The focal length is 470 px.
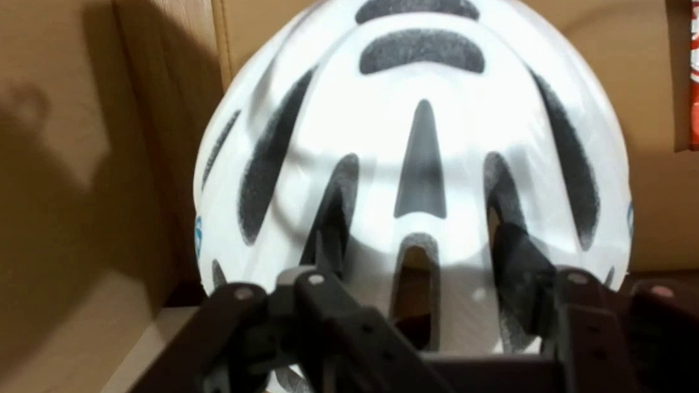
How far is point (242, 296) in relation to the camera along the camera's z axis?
0.112m

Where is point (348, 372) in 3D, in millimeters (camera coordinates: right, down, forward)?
(0, 35, 92)

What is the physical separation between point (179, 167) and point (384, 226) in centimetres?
98.1

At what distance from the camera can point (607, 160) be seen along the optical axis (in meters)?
0.167

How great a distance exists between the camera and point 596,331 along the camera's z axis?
3.81 inches

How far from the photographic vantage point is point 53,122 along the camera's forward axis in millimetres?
739

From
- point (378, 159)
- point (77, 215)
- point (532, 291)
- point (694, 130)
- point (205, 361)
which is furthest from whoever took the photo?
point (77, 215)

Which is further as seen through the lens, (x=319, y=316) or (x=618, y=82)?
(x=618, y=82)

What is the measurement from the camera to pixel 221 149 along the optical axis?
6.99 inches

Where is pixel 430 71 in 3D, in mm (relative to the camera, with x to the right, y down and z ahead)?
(27, -43, 161)

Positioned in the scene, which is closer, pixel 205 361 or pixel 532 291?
pixel 205 361

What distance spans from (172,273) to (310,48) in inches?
41.74

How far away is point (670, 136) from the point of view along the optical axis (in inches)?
19.71

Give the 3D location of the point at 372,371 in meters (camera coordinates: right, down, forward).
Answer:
(0.004, 0.032, 0.083)

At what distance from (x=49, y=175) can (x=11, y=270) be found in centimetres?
16.3

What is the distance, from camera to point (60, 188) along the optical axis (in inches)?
29.33

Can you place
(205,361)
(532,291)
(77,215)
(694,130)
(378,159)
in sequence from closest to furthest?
(205,361) → (532,291) → (378,159) → (694,130) → (77,215)

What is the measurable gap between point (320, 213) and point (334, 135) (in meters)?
0.027

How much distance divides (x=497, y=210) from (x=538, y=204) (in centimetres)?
1.3

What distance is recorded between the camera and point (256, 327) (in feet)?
0.359

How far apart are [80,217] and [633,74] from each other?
32.57 inches

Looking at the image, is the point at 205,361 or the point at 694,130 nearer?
the point at 205,361

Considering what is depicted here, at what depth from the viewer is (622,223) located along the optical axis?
169mm
